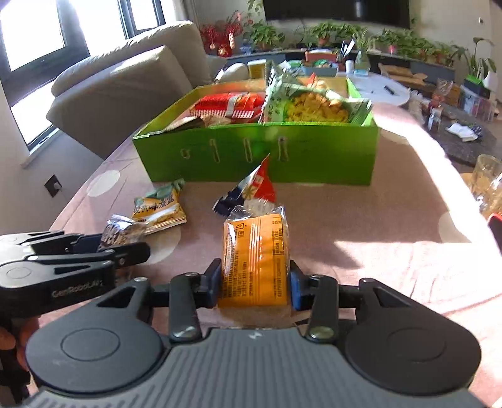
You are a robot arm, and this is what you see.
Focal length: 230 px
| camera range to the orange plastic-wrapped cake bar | 5 in |
